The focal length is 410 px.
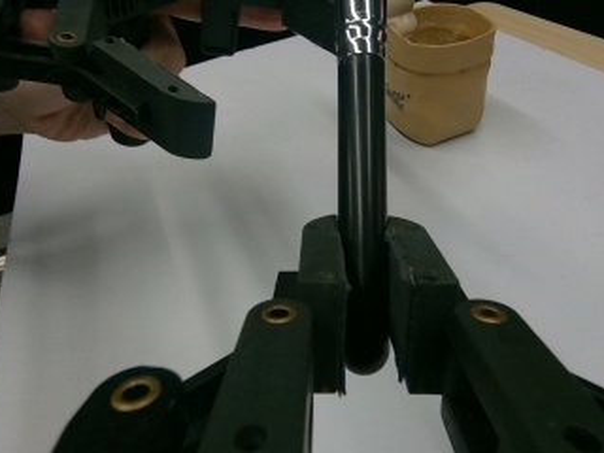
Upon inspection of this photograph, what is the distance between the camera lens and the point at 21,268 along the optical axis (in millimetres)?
279

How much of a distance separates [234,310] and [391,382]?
0.092 m

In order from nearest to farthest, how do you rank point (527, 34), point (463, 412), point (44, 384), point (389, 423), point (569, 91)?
point (463, 412) → point (389, 423) → point (44, 384) → point (569, 91) → point (527, 34)

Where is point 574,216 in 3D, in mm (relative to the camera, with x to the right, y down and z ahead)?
(164, -6, 235)

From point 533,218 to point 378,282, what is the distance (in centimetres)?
20.1

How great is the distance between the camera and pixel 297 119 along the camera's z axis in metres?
0.360

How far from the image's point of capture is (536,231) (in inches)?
9.16

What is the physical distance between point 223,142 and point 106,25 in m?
0.197

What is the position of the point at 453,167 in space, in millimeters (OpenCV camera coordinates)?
(108, -42, 284)

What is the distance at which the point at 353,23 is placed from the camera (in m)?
0.091

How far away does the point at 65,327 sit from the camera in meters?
0.238

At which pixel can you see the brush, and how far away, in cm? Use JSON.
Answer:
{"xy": [361, 142], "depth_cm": 8.4}

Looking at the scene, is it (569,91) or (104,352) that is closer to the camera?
(104,352)

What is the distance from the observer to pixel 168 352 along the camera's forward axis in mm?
216

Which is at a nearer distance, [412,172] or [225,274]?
[225,274]

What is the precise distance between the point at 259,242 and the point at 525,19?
45.3 cm

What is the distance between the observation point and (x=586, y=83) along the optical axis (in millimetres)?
335

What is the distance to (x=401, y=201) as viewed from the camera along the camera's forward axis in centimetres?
26.8
